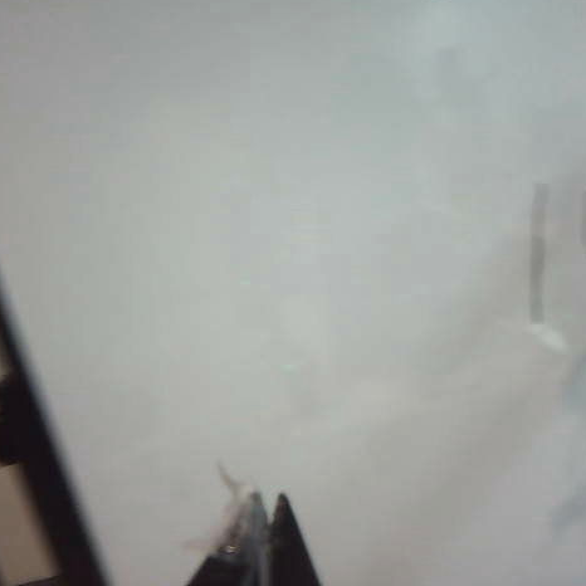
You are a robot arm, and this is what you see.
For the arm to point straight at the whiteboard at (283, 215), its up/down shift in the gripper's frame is 4in down.
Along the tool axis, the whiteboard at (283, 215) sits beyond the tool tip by 16in.
